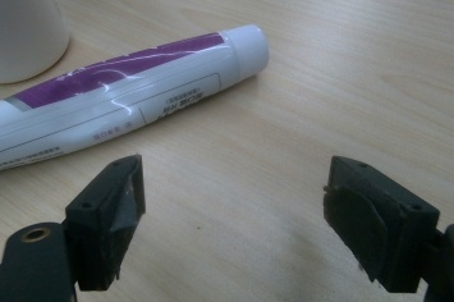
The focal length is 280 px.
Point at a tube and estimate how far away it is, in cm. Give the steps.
Pixel: (81, 109)
Endpoints: (88, 67), (111, 137)
Size in pixels = √((111 - 88)² + (137 - 67)²) = 74 px
Actual size ≈ 3.6 cm
Depth = focal length · actual size / size in pixels = 280 · 3.6 / 74 = 13.6 cm
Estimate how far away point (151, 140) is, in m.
0.150
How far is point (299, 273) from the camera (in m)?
0.113
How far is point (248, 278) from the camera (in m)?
0.113
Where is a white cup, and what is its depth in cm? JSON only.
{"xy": [3, 36], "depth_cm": 15.2}
